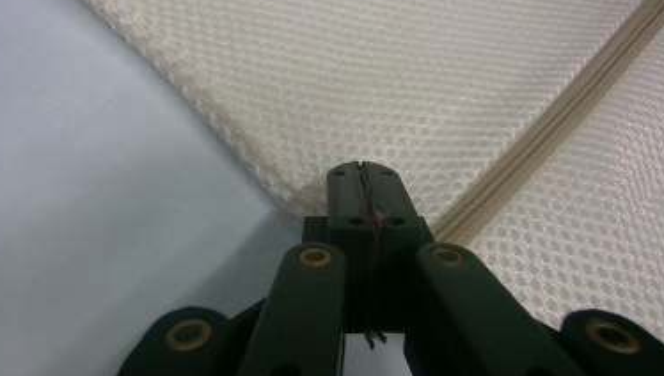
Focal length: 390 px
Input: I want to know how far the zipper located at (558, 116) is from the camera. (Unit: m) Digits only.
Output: 0.136
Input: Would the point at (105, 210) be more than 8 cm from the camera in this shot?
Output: Yes.
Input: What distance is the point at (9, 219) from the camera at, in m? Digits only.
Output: 0.098
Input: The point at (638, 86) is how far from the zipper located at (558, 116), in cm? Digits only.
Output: 4.3
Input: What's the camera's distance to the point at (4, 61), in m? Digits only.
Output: 0.111
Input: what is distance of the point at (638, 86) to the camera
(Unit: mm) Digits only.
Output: 149
